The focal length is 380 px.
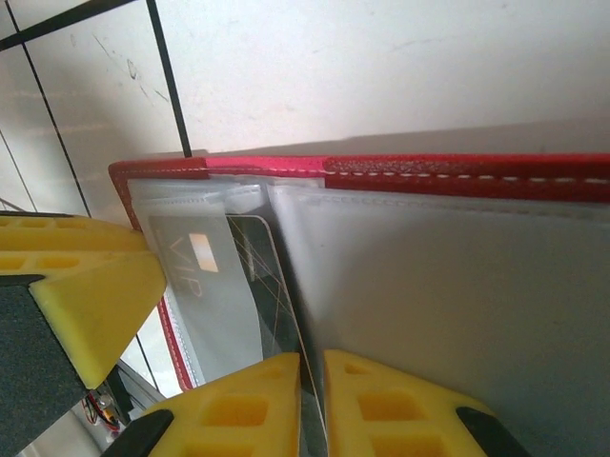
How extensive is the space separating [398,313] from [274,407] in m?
0.03

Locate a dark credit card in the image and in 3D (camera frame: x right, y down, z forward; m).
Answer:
(267, 275), at (-0.009, 0.010, 0.091)

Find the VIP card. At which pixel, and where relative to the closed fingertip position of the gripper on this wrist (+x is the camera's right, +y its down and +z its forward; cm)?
[195,257], offset (-3.4, -2.7, 1.8)

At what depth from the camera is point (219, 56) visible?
0.272 ft

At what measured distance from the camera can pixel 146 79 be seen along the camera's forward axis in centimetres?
10.5

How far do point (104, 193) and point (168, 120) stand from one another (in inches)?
2.86

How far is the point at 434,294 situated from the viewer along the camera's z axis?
6.8cm

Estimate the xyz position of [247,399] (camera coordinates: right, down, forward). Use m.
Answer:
(-0.011, 0.031, 0.070)

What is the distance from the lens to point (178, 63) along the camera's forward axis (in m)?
0.09

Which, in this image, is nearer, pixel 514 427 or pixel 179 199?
pixel 514 427

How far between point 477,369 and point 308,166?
0.05 metres

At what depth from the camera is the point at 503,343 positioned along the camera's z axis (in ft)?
0.21

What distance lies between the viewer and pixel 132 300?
0.12m

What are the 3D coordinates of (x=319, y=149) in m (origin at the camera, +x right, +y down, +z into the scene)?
(0.003, -0.017, 0.075)

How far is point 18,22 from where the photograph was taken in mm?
145

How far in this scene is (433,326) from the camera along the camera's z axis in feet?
0.23

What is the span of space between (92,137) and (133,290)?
0.07 meters

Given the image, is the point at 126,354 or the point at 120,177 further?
the point at 126,354

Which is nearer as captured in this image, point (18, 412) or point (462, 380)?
point (462, 380)
